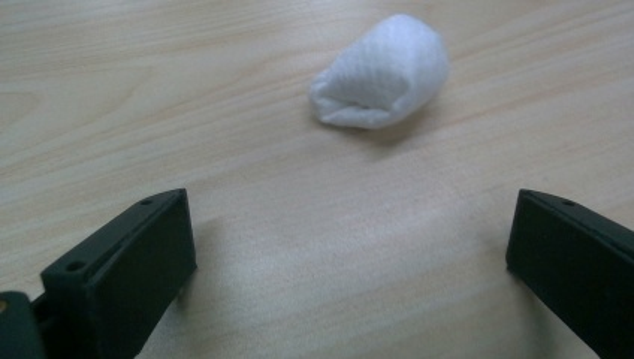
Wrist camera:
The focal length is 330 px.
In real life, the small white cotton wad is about 4.5 centimeters long.
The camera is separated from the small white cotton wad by 9.8 centimeters.
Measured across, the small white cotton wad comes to 2.9 centimeters.
